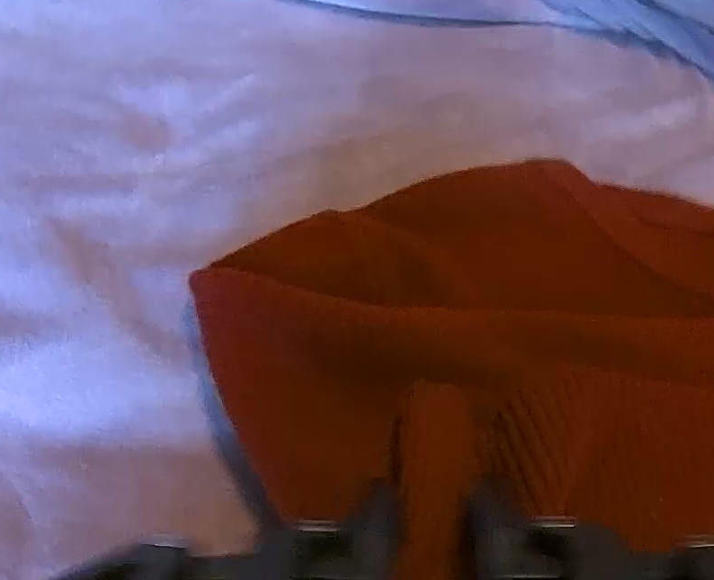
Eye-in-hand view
**What distance is pixel (310,323) from the camera at, in centimeters?**
20.8 cm

**What distance is pixel (641,439) from the camera at, in centimeters?**
17.7 cm

**What distance is pixel (455,62) from the camera at, in centimeters?**
38.6 cm

**What distance is pixel (483,290) from the camera at, in centimeters?**
23.4 cm

